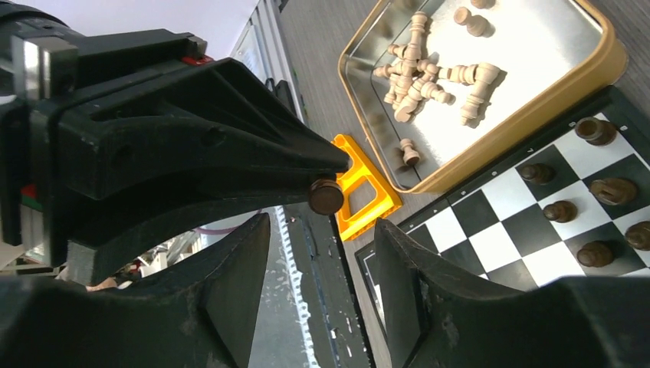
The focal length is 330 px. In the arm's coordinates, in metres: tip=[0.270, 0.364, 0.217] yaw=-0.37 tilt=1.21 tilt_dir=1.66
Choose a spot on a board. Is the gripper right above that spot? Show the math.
Board: pixel (484, 226)
Going straight down, the gripper lands at: (498, 223)
Gap right in the picture ≈ -0.012 m
Gap up in the picture ≈ -0.002 m
Picture right, in the arm's axes = (cos(yaw), sin(yaw)) = (cos(-0.37), sin(-0.37)) = (0.932, -0.362)
Picture up, in the arm's axes = (-sin(yaw), cos(yaw)) = (0.362, 0.932)
Move = gap right * picture right + gap up * picture up = -0.012 * (0.932, -0.362) + (-0.002) * (0.362, 0.932) = (-0.012, 0.002) m
Goal = tip + move = (0.270, 0.364) + (-0.012, 0.002) = (0.258, 0.366) m
Length of the move = sqrt((-0.012)^2 + 0.002^2) = 0.012 m
Lined up (within 0.02 m)? 0.012 < 0.02, so yes
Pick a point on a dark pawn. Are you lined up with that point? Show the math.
Dark pawn: pixel (536, 172)
Going straight down, the gripper lands at: (498, 223)
Gap right in the picture ≈ 0.034 m
Gap up in the picture ≈ 0.037 m
Picture right, in the arm's axes = (cos(yaw), sin(yaw)) = (cos(-0.37), sin(-0.37)) = (0.932, -0.362)
Picture up, in the arm's axes = (-sin(yaw), cos(yaw)) = (0.362, 0.932)
Move = gap right * picture right + gap up * picture up = 0.034 * (0.932, -0.362) + 0.037 * (0.362, 0.932) = (0.045, 0.022) m
Goal = tip + move = (0.270, 0.364) + (0.045, 0.022) = (0.315, 0.386) m
Length of the move = sqrt(0.045^2 + 0.022^2) = 0.050 m
Lined up (within 0.02 m)? 0.050 >= 0.02, so no
